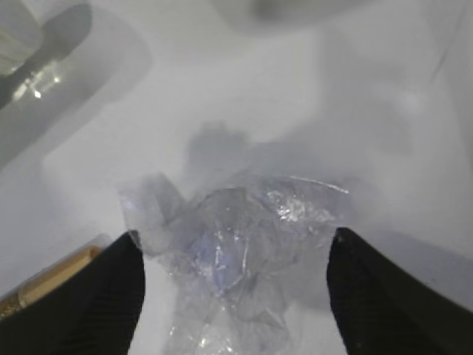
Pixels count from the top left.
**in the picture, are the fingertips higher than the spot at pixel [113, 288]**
yes

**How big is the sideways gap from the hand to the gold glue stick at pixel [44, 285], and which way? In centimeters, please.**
left 7.3 cm

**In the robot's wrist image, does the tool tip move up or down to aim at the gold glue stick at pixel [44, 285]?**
down

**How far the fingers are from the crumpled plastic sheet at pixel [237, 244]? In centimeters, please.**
0.6 cm

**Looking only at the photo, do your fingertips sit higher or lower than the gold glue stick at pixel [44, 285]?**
higher

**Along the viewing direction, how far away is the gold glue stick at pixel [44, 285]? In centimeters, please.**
14.1 cm

